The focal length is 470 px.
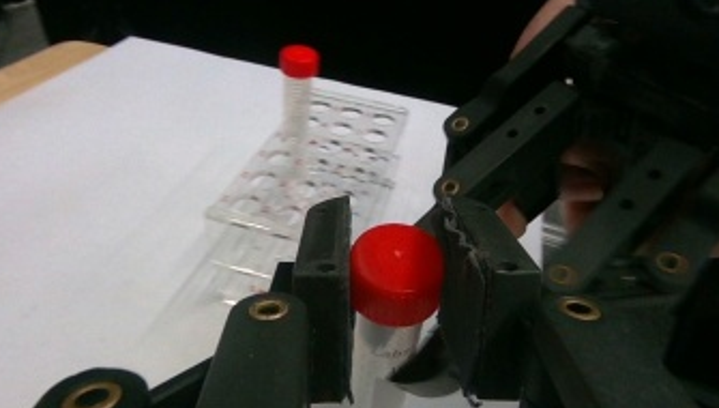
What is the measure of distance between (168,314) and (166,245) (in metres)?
0.060

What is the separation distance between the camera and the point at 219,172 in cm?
38.6

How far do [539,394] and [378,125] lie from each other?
0.906 ft

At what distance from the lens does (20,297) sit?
0.898 ft

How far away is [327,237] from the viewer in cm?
8.7

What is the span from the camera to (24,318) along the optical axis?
10.35 inches

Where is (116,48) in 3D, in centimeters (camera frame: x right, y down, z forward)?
(-28.5, -18.3, 54.7)

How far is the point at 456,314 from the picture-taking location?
86mm

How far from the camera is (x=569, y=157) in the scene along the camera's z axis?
0.158 metres

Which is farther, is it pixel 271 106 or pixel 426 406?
pixel 271 106

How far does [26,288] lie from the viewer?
279 mm

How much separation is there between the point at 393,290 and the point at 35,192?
362mm

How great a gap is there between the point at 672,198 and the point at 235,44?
3.670 feet

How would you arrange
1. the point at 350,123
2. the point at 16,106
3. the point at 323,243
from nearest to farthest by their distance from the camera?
the point at 323,243 → the point at 350,123 → the point at 16,106

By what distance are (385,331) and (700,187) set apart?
0.079 metres

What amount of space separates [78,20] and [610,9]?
1.473m

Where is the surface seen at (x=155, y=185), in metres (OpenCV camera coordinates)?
(-0.161, -0.014, 0.365)

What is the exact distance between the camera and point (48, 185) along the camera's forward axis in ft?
1.158

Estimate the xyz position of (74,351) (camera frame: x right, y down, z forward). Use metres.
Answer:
(-0.158, 0.081, 0.251)

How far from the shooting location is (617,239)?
10.8 centimetres

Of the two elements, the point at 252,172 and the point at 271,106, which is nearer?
the point at 252,172

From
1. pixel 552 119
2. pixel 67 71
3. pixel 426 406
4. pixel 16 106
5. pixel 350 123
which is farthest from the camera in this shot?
pixel 67 71

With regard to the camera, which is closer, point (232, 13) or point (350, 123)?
point (350, 123)
